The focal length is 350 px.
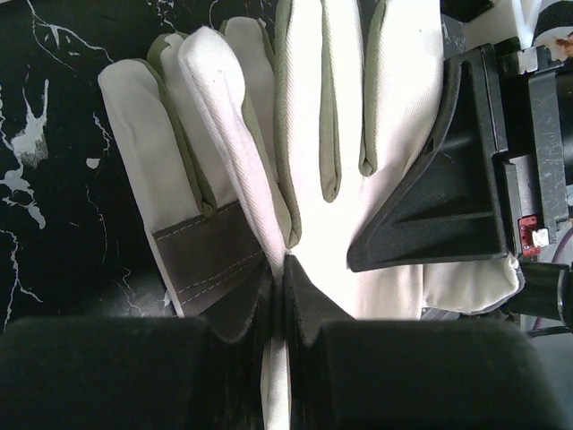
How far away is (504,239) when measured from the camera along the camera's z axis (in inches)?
6.59

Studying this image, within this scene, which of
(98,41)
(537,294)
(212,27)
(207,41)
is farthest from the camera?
(537,294)

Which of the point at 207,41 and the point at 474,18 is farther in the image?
the point at 474,18

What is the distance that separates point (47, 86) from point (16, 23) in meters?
0.03

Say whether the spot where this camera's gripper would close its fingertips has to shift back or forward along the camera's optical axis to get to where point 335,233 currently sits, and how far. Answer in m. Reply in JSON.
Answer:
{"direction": "forward", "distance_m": 0.038}

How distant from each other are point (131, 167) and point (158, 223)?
0.03m

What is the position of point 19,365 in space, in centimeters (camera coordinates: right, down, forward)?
(-2.4, 1.3, 3.2)

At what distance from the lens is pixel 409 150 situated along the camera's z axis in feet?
0.58

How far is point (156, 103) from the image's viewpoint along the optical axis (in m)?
0.17

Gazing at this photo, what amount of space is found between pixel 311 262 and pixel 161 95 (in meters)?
0.11

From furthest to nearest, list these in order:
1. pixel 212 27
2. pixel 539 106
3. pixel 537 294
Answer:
pixel 537 294
pixel 212 27
pixel 539 106

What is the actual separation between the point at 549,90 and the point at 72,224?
0.21m

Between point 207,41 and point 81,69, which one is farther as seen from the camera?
point 81,69

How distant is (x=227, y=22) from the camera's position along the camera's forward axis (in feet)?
0.63

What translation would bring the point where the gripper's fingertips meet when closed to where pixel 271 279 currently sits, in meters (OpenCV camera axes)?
(-0.002, 0.002, -0.032)

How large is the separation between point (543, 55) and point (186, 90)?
153mm

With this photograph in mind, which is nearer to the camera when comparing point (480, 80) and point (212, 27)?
point (480, 80)

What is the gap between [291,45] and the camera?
0.409 ft

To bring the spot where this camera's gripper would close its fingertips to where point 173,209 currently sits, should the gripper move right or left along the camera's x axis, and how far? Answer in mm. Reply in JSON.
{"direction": "left", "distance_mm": 53}

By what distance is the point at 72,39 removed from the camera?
0.16 meters

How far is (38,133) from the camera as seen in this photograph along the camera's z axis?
0.15 m

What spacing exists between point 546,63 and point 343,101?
0.264 feet

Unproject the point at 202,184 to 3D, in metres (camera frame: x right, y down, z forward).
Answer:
(-0.040, -0.017, 0.184)

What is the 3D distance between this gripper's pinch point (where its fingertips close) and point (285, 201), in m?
0.03

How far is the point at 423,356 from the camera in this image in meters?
0.03

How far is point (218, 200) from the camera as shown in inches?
7.46

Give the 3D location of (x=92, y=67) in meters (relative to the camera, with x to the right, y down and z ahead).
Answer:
(-0.088, -0.071, 0.163)
